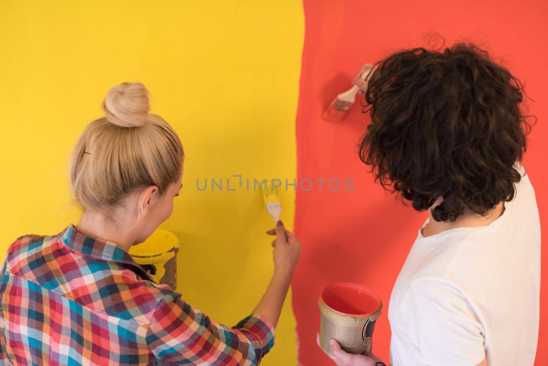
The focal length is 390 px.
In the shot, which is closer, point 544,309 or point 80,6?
point 80,6

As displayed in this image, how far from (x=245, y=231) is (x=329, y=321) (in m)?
0.39

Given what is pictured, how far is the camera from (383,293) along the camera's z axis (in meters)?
1.26

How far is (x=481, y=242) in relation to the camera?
65cm

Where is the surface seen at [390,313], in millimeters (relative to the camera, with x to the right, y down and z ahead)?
(225, 252, 744)

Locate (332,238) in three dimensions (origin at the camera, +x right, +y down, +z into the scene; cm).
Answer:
(18, 17, 119)

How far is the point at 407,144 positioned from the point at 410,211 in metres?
0.63

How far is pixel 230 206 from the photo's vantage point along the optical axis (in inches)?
43.9

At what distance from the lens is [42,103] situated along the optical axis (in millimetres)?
954

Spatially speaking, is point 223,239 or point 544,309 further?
point 544,309

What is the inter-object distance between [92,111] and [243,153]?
1.31 feet

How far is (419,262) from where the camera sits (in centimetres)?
70

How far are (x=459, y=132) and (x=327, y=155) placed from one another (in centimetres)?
57

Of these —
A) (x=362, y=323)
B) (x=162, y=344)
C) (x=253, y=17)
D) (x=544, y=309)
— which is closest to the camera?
(x=162, y=344)

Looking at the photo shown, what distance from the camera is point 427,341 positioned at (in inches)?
24.6

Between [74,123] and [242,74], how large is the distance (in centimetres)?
45

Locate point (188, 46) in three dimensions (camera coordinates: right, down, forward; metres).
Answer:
(-0.22, -0.35, 0.99)

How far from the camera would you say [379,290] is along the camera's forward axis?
1.26 m

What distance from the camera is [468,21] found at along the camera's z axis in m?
1.09

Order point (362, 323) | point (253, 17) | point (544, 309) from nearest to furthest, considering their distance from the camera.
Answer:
point (362, 323), point (253, 17), point (544, 309)

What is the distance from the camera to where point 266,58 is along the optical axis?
104 cm

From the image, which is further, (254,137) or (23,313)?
(254,137)

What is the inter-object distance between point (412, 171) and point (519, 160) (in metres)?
0.20
